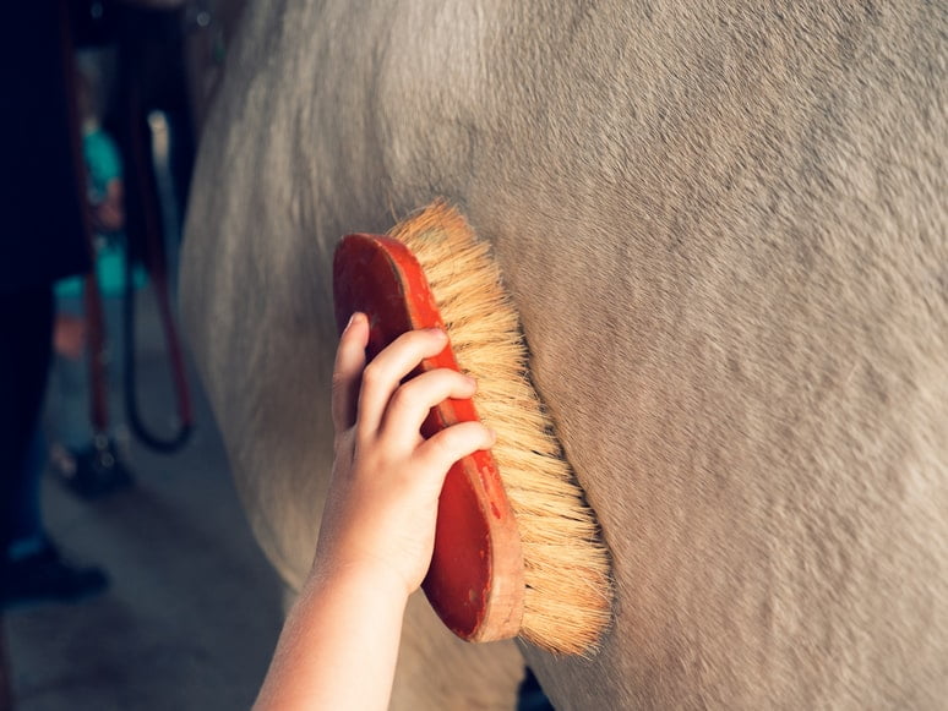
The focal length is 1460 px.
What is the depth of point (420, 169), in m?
0.69
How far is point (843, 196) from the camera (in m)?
0.48
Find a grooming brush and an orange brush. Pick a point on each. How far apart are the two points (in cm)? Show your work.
Grooming brush: at (510, 486), depth ≈ 62.7 cm
Orange brush: at (473, 480), depth ≈ 61.2 cm
Difference in the image plane ≈ 1.6 cm
Depth difference = 62.7 - 61.2 = 1.5 cm
Total distance = √(difference in the image plane² + depth difference²) = √(1.6² + 1.5²) = 2.2 cm
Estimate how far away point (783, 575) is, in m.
0.51
